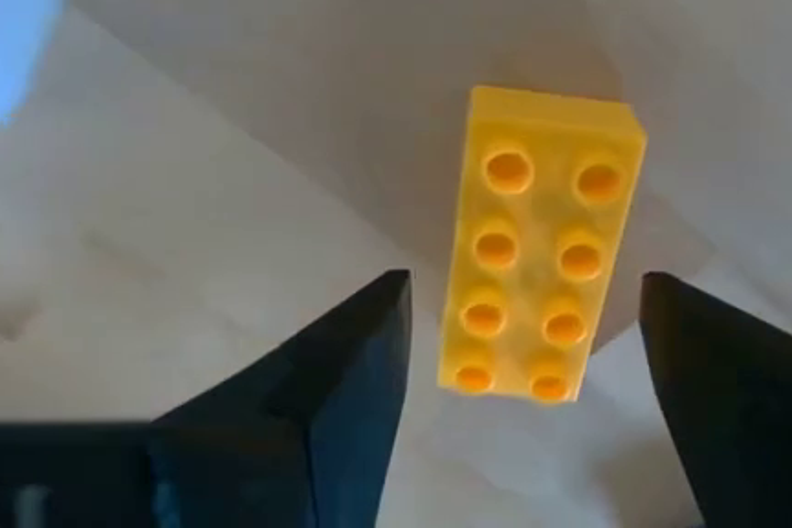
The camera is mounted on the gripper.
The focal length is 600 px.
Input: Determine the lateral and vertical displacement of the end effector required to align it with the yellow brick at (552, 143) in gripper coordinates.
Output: right 0.1 inches; up 1.1 inches
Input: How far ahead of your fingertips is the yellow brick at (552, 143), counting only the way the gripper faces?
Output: 0.3 inches
